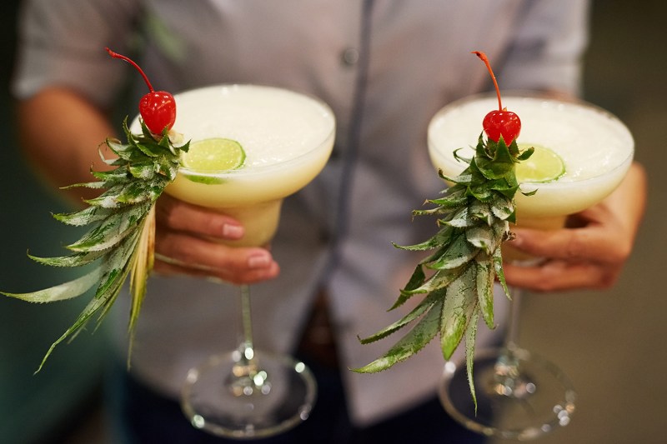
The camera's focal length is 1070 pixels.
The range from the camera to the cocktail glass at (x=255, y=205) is 24 inches.
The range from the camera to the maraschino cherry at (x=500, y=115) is 20 inches.
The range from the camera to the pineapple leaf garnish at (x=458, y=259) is 20 inches.
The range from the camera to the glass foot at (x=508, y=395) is 26 inches.
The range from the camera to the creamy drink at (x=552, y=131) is 24 inches.
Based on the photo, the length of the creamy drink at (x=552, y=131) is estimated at 4 inches.
